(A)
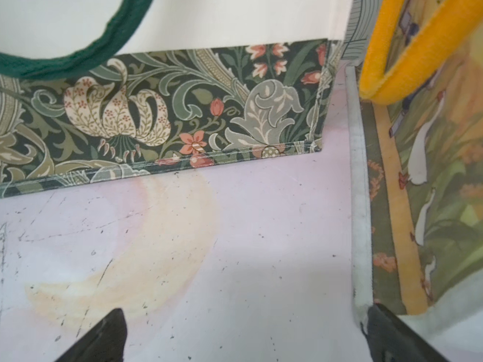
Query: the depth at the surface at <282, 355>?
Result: 148 mm
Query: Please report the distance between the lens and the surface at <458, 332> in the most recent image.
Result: 116 mm
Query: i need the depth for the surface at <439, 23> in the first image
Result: 100 mm
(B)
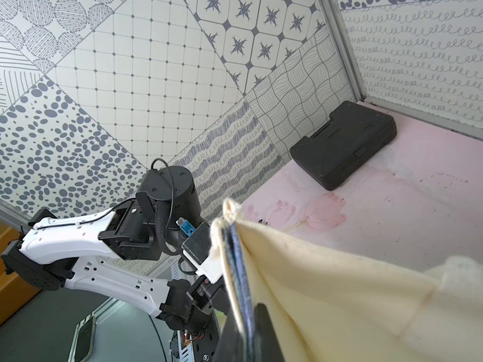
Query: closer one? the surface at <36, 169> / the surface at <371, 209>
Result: the surface at <371, 209>
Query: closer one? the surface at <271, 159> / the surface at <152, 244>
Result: the surface at <152, 244>
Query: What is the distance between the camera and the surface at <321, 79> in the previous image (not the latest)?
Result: 204 mm
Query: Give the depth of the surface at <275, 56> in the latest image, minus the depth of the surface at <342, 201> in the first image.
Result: 495 mm
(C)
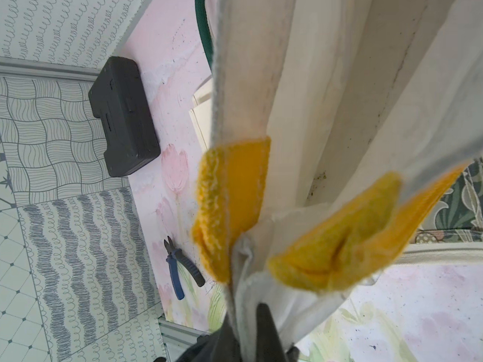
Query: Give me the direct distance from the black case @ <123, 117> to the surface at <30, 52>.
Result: 320 mm
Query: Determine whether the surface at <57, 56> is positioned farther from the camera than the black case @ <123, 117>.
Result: yes
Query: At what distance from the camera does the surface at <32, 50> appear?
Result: 611 mm
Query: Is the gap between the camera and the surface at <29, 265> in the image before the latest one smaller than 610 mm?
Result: yes
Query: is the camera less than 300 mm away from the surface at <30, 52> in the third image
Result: no
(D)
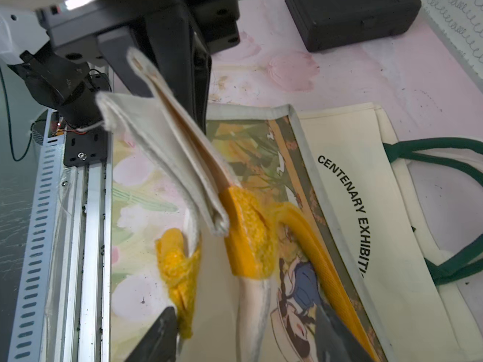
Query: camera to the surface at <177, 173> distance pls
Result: 96 mm
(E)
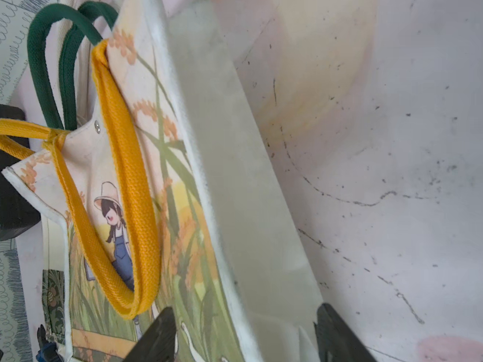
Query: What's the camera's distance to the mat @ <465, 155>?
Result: 119 mm
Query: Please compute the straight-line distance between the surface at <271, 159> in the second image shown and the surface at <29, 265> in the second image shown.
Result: 673 mm
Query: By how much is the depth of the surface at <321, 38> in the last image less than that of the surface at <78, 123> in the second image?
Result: 473 mm
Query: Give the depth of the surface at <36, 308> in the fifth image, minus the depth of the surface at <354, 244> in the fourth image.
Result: 180 mm
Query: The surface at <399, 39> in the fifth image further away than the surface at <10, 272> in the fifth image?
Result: no
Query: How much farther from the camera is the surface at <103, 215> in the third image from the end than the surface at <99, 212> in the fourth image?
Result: 307 mm
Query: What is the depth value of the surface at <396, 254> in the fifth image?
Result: 138 mm
